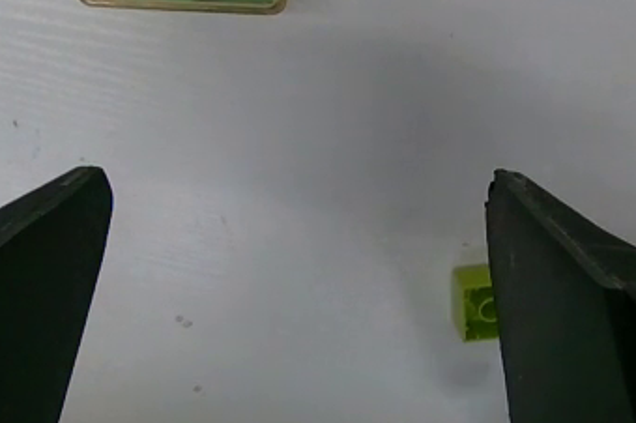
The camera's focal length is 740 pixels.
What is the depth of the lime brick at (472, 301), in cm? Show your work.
True size ~ 3.8 cm
Endpoints: (468, 264), (477, 341)
Size in pixels = sqrt((477 - 468)**2 + (341 - 264)**2) = 78 px
Depth = focal length * true size / size in pixels = 740 * 3.8 / 78 = 36.1 cm
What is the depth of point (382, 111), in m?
0.365
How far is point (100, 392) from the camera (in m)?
0.389
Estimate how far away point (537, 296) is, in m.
0.106
